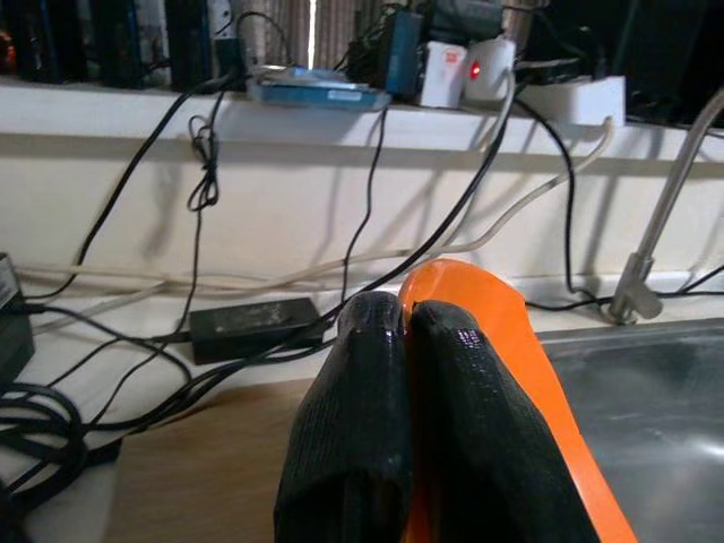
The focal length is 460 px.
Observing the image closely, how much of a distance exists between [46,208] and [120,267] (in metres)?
0.081

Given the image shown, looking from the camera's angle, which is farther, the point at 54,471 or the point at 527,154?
the point at 527,154

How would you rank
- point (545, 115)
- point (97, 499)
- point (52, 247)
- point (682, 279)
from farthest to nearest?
point (682, 279) > point (545, 115) > point (52, 247) > point (97, 499)

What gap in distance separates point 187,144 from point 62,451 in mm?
273

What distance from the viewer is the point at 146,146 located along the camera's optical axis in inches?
15.15

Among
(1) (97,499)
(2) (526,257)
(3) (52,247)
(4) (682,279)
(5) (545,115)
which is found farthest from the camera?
(4) (682,279)

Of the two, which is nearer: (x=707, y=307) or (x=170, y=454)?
(x=170, y=454)

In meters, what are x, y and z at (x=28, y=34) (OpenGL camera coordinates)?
(-0.290, 0.205, -0.391)

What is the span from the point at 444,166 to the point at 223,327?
28.8 centimetres

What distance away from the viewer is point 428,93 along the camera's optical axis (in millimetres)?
496

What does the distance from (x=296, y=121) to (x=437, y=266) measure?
1.015 ft

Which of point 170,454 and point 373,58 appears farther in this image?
point 373,58

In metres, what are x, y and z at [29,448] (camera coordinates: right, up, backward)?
(-0.240, -0.125, -0.325)

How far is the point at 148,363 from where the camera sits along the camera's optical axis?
1.408 ft

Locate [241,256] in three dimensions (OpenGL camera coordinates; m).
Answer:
(-0.132, 0.018, -0.481)

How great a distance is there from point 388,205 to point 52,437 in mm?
364

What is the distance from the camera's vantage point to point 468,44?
19.24 inches

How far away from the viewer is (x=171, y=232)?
0.453m

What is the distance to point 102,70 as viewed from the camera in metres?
0.411

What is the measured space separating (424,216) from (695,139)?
29.8 cm

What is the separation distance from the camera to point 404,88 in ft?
1.606

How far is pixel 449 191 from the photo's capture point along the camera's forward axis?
1.701ft

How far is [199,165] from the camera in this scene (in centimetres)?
43.9
